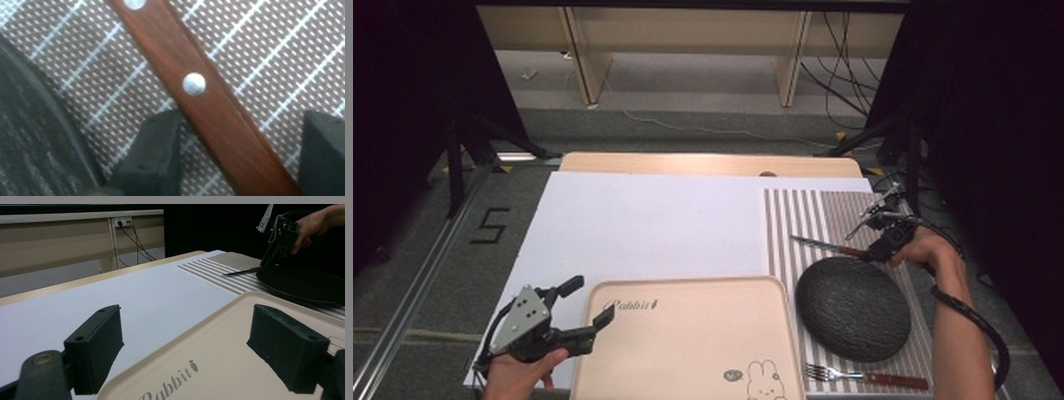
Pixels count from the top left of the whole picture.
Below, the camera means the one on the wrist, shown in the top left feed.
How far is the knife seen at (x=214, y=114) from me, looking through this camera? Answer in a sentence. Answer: The depth of the knife seen at (x=214, y=114) is 9.4cm.
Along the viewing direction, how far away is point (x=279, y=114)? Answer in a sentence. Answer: Looking through the camera, point (x=279, y=114) is about 10.4cm away.
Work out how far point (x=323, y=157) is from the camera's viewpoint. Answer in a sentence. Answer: In this image, the depth of point (x=323, y=157) is roughly 7.6cm.
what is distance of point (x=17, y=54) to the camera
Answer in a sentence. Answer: Seen from the camera, point (x=17, y=54) lies at a depth of 9.0cm.
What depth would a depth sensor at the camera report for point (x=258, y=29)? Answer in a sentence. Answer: Point (x=258, y=29) has a depth from the camera of 10.3cm.
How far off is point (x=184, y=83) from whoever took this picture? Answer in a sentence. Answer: In camera coordinates, point (x=184, y=83) has a depth of 9.6cm.
